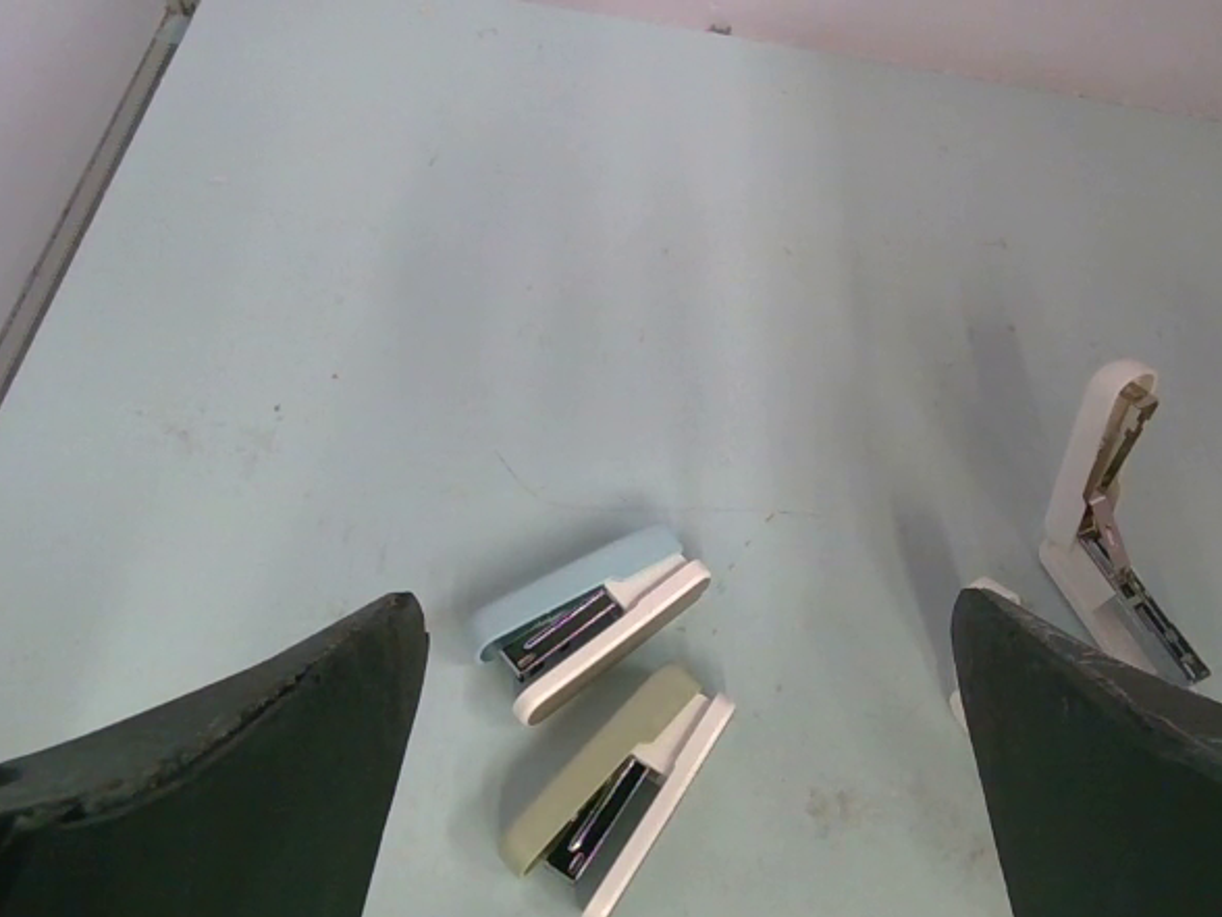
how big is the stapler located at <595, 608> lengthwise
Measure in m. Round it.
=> I'd say 0.09 metres.
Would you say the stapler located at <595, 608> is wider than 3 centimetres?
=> yes
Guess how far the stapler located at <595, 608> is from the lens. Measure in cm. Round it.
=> Depth: 39 centimetres.
